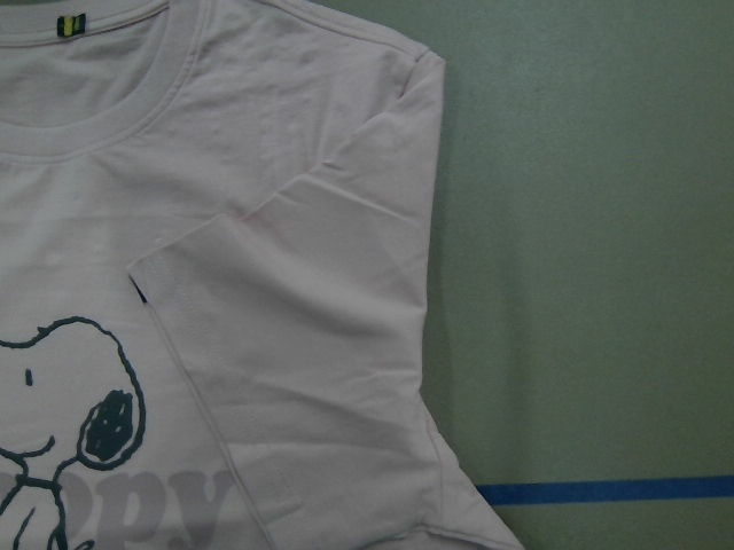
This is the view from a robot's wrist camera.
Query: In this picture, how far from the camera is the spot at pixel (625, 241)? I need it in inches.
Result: 10.4 in.
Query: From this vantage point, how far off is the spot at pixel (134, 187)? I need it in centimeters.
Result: 28.5 cm.
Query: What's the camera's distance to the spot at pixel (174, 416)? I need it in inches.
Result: 10.6 in.
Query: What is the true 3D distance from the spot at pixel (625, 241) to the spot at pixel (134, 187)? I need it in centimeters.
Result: 25.6 cm.
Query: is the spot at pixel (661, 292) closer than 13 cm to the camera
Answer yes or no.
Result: No.
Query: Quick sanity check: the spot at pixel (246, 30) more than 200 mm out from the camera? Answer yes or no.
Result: Yes.
